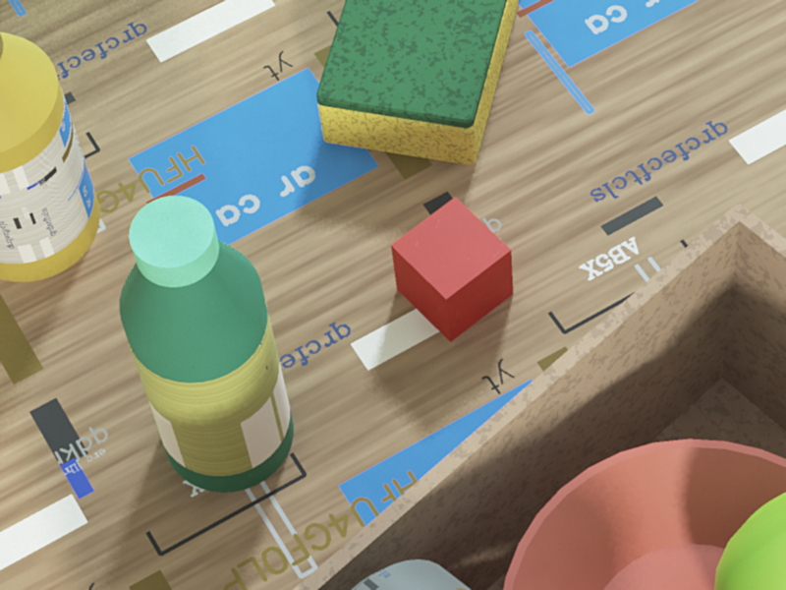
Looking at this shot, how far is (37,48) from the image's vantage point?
3.003 ft

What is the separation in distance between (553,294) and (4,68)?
24.5 centimetres

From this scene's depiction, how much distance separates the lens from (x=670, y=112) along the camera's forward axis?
0.995m

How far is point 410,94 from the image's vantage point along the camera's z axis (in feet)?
3.174

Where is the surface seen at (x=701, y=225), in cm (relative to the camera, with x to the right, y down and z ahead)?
(13.1, -2.9, 96.4)

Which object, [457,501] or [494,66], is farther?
[494,66]

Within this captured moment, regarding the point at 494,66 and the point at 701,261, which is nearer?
the point at 701,261

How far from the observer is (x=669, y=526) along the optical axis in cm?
80.4

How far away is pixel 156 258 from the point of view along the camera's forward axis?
79.2 cm

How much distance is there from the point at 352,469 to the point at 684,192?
7.52 inches

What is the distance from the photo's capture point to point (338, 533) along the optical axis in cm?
90.1

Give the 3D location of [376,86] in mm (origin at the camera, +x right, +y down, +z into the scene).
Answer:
(-7, -89, 971)

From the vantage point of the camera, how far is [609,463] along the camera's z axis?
0.797 metres

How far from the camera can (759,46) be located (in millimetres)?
1010

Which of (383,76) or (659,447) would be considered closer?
(659,447)

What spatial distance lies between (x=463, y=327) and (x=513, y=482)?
128 mm

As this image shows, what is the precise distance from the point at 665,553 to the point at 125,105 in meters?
0.352
